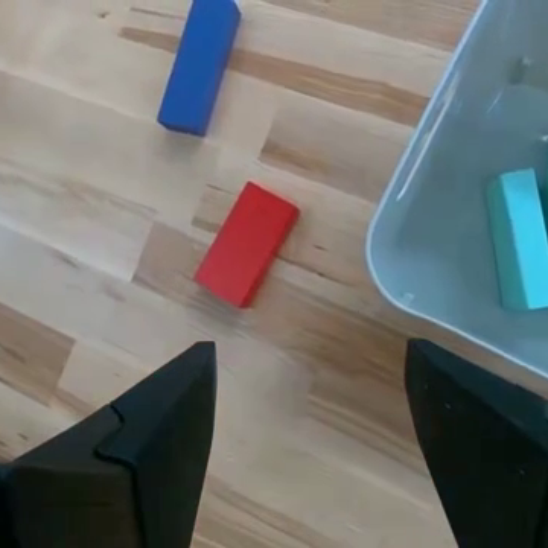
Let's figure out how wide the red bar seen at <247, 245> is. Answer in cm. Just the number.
3.2
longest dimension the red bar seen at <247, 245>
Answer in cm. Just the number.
6.2
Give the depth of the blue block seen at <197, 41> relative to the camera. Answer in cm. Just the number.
27.4
